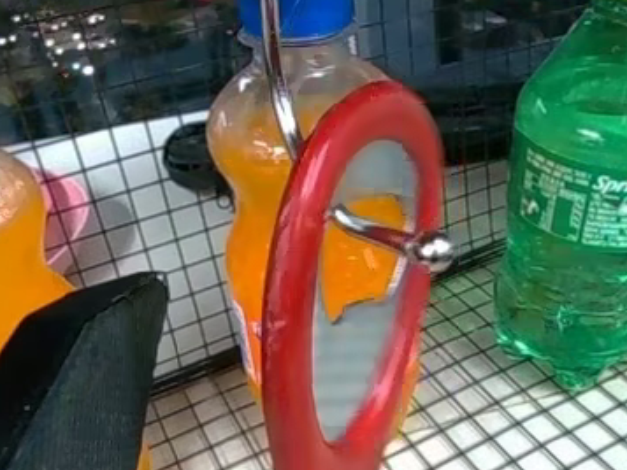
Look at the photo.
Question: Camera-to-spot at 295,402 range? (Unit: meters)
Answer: That's 0.077m.

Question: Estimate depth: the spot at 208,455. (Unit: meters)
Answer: Maybe 0.264m.

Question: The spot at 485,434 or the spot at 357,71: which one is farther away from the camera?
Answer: The spot at 485,434, by depth.

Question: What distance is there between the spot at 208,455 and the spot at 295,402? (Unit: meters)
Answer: ~0.202m

